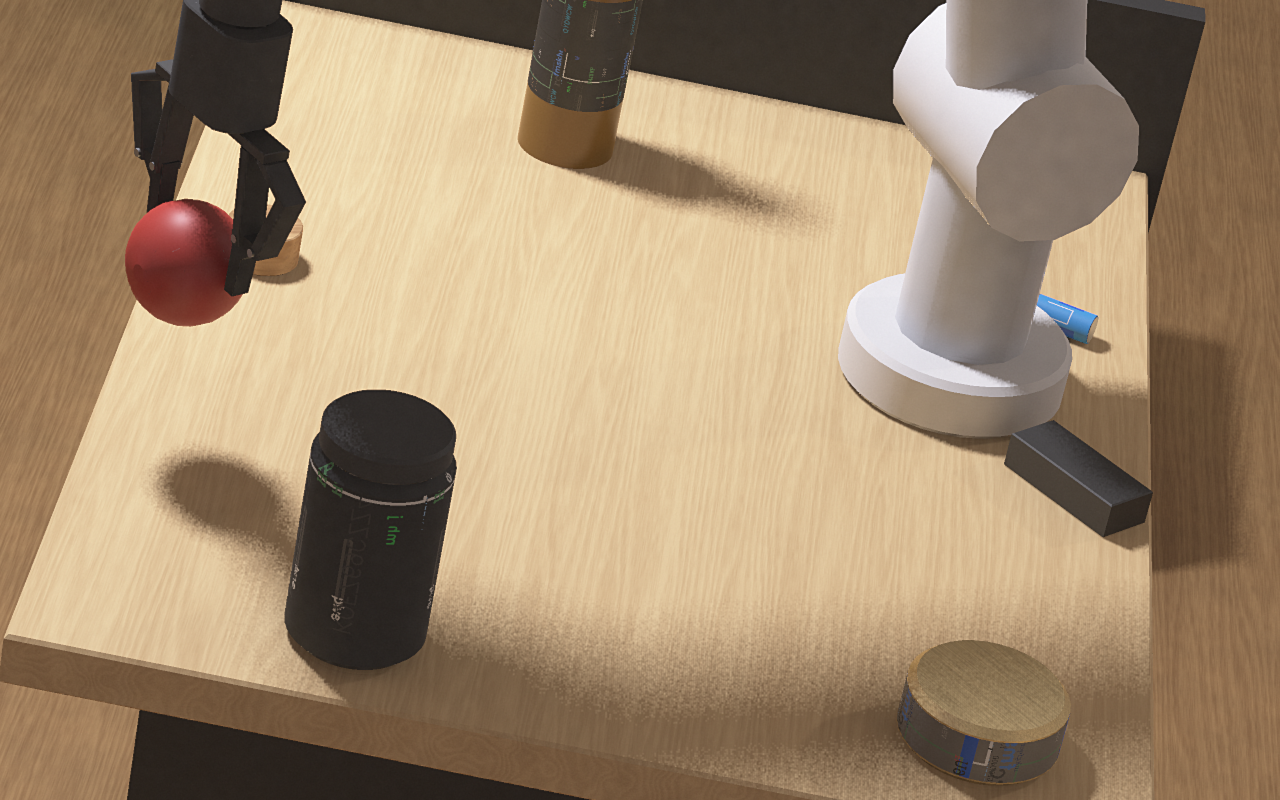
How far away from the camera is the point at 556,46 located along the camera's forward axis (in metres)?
2.65

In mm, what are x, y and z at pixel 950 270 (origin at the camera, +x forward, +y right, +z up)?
(2471, 175, 73)

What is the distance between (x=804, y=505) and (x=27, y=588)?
44.6cm

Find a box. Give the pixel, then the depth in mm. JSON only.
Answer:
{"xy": [1078, 478], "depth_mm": 2436}

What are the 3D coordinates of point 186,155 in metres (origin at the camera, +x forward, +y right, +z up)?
(4.215, -0.437, 0.235)

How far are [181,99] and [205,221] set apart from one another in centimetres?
7.0

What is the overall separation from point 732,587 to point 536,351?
23.8 centimetres

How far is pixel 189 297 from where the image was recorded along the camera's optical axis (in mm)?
2270

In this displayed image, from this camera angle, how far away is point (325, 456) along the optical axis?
215.4 centimetres

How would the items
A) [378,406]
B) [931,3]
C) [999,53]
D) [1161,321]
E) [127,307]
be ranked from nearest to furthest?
[378,406] < [999,53] < [931,3] < [127,307] < [1161,321]

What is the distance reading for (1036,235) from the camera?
7.998ft

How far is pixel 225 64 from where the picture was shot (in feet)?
7.24

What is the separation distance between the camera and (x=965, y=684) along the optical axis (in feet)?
7.29

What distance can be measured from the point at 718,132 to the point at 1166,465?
1.38m

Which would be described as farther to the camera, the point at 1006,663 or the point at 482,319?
the point at 482,319

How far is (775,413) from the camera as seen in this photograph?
8.141 ft

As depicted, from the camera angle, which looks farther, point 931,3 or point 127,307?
point 127,307

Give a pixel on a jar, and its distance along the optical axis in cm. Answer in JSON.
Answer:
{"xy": [371, 529], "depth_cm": 214.9}

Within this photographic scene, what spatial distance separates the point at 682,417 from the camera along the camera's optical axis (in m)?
2.46
